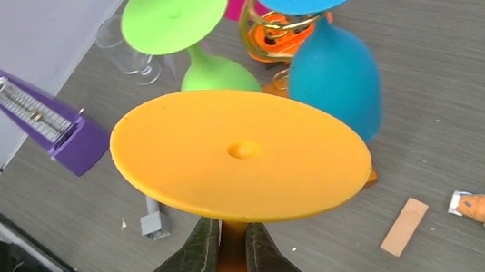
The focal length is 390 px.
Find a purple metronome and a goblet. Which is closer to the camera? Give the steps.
Purple metronome: pixel (72, 138), depth ≈ 64.2 cm
Goblet: pixel (176, 5), depth ≈ 26.5 cm
Compare the depths: 26.5 < 64.2
Answer: goblet
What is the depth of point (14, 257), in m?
0.585
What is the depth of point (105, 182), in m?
0.673
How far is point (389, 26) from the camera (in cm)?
61.0
